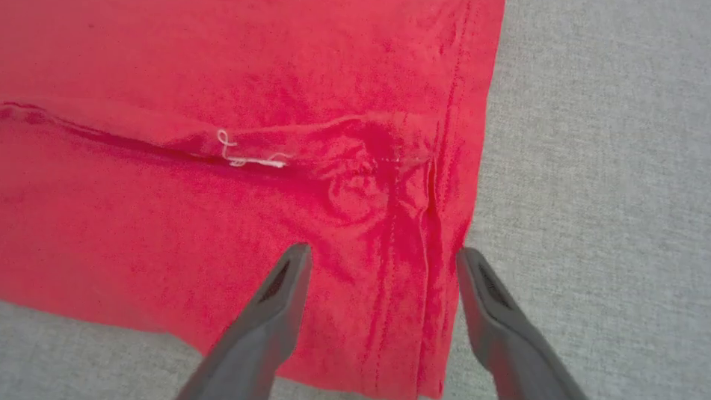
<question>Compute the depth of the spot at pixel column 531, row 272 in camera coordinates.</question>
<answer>Approximately 13.9 cm.</answer>
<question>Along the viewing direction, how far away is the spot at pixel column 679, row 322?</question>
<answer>12.8 cm or so.</answer>
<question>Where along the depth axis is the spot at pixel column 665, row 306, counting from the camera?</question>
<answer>Looks like 13.1 cm.</answer>
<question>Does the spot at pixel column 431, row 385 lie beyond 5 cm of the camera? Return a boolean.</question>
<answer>true</answer>
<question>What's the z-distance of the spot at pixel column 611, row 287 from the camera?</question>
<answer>I'd say 13.5 cm.</answer>
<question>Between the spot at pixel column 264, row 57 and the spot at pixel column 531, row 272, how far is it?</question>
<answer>That's roughly 15.7 cm.</answer>
